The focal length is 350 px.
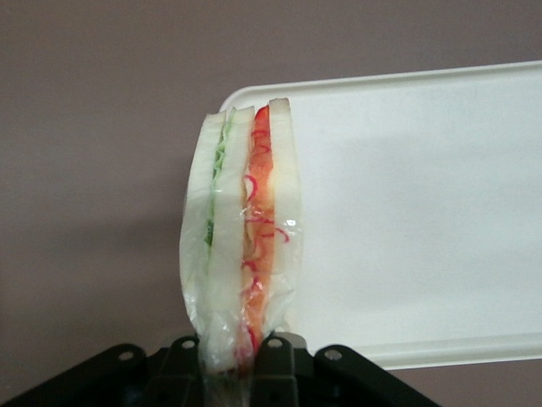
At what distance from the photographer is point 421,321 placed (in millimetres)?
330

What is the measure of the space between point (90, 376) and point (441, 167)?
0.31m

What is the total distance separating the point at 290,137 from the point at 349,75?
17.4cm

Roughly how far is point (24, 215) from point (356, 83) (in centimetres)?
33.3

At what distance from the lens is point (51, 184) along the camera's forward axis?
1.062 feet

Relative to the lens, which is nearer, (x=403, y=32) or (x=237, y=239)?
(x=237, y=239)

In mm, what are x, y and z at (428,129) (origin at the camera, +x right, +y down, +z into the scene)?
(143, -67, 316)

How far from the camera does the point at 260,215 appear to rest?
5.57 inches

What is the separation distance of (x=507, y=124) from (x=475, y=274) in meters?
0.14

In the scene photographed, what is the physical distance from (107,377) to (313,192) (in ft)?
0.81

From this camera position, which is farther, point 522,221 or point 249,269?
point 522,221

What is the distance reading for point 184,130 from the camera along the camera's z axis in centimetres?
31.9

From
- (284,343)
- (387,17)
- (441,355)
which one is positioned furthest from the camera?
(441,355)

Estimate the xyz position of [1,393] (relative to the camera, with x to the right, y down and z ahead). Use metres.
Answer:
(-0.266, 0.188, 0.341)

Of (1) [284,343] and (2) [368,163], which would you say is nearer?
(1) [284,343]

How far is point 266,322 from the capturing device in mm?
123

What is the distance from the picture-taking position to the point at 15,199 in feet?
1.07

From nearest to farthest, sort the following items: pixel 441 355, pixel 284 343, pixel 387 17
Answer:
1. pixel 284 343
2. pixel 387 17
3. pixel 441 355

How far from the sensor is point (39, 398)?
0.09 metres

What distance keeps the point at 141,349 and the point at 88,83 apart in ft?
0.94

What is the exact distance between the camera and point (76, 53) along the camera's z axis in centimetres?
31.4

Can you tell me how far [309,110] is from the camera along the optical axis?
315mm

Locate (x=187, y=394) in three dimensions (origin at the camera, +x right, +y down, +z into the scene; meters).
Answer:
(-0.021, 0.048, 0.086)
